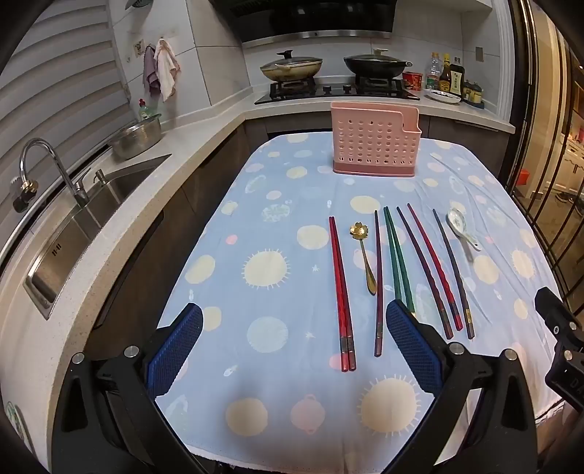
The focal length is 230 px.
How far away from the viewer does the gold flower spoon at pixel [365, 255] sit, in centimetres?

Roughly 30 cm.

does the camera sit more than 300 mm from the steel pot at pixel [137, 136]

Yes.

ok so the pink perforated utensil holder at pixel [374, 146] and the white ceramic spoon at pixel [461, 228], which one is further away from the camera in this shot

The pink perforated utensil holder is farther.

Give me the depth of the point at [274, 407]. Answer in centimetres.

It's 18 cm away.

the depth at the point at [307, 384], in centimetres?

About 20 cm.

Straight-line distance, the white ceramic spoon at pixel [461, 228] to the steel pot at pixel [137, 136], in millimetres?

roughly 1051 mm

